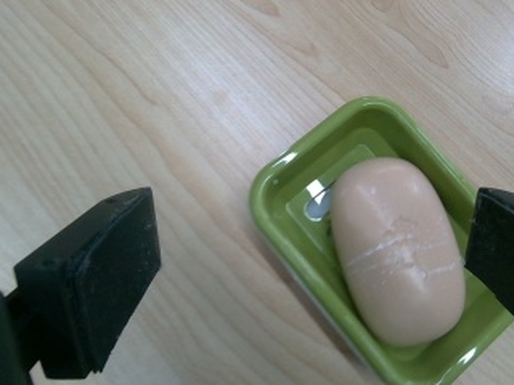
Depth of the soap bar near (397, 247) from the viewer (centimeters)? 15.9 cm.
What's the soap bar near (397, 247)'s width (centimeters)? 5.6 cm.
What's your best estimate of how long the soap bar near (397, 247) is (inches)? 3.6 in.
